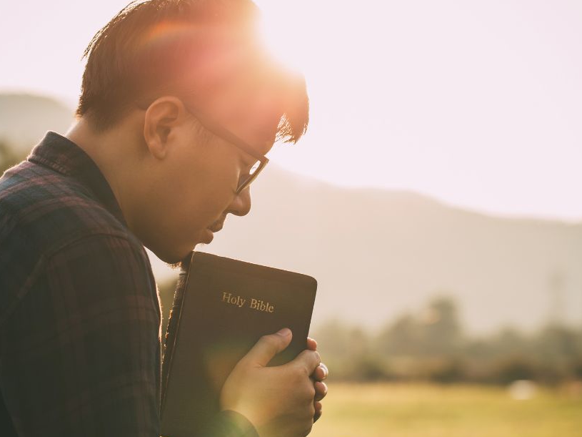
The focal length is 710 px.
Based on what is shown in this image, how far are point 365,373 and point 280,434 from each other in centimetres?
6148

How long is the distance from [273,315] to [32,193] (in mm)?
855

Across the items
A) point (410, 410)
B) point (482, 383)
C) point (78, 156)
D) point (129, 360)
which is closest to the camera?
point (129, 360)

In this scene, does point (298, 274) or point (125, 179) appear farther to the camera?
point (298, 274)

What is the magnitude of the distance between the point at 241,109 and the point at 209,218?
318 mm

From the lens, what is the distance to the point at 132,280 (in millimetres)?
1434

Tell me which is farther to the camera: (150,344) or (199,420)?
(199,420)

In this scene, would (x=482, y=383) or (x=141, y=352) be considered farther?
(x=482, y=383)

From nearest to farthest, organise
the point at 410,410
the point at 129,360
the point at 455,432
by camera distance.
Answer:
the point at 129,360
the point at 455,432
the point at 410,410

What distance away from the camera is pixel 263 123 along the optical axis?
6.74 feet

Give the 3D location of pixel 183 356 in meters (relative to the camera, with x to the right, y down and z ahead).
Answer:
(-0.31, 0.40, 2.07)

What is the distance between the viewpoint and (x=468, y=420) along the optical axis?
971 inches

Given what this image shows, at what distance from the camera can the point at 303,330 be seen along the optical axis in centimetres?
215

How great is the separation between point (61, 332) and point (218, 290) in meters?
0.79

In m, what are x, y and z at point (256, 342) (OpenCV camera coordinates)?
(-0.10, 0.36, 2.05)

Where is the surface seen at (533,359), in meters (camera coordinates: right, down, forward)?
(22.01, 12.79, 64.88)

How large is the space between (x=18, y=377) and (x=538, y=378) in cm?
6413

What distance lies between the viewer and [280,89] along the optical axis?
2.10 metres

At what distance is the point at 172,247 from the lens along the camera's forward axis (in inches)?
78.1

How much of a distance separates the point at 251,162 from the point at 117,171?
16.7 inches

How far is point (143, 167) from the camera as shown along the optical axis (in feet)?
5.94

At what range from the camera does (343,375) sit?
63.8 metres

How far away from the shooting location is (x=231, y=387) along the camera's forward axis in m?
1.88
